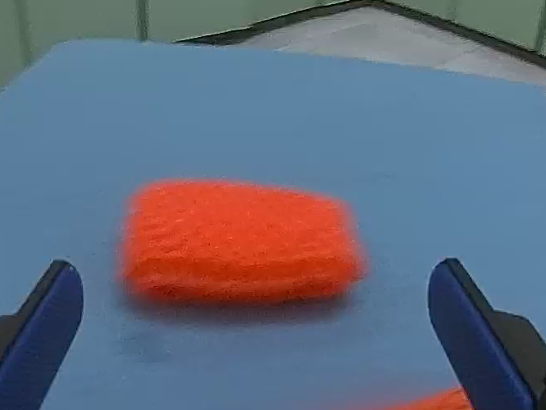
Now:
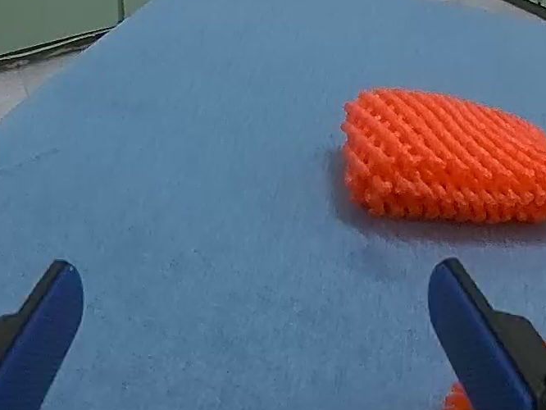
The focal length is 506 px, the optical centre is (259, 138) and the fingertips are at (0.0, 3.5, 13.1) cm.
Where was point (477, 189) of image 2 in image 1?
[240, 279]
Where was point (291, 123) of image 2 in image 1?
[95, 210]
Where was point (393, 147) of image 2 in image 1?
[157, 244]
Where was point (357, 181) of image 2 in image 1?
[131, 273]
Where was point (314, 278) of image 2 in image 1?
[85, 363]
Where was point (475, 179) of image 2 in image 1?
[237, 270]
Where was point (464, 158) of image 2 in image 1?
[226, 251]
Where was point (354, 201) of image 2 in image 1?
[138, 287]
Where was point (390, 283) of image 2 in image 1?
[156, 364]
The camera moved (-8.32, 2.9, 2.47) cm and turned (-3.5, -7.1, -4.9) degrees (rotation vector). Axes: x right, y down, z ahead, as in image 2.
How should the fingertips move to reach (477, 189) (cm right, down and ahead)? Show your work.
Same point in image 1: (240, 279)
Lens distortion: too large to triangulate
Depth ≈ 21.1 cm
Right of the camera ≈ 9.8 cm
Down from the camera ≈ 2.3 cm
Offset = (right, down, depth) − fingertips = (9.8, 2.3, 21.1) − (0.0, 3.5, 13.1) = (9.8, -1.2, 8.0) cm
If I closed now, would that point be between the fingertips? no
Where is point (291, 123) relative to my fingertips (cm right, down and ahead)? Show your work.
Same point in image 1: (95, 210)
Lens distortion: small
Without the rotation = (95, 210) rotated by (3.5, 7.1, 4.9) degrees = (159, 166)
Shift in x = 159 − 291 = -132 px
Pixels from centre = 159 − 259 = -100 px
Depth = (focal length × move right − pixels from centre × move ahead) / shift = (506 × (-8.32) − (-100) × 2.47) / (-132) = (-4209.92 − (-247)) / (-132) = -3962.92 / (-132) = 30.0 cm
Right of the camera = (x − centre x) × depth / focal length = (291 − 259) × 30.0 / 506 = 1.9 cm
Down from the camera = (y − centre y) × depth / focal length = (123 − 138) × 30.0 / 506 = -0.9 cm
Offset = (right, down, depth) − fingertips = (1.9, -0.9, 30.0) − (0.0, 3.5, 13.1) = (1.9, -4.4, 16.9) cm
If I closed now, would that point be between the fingertips? no
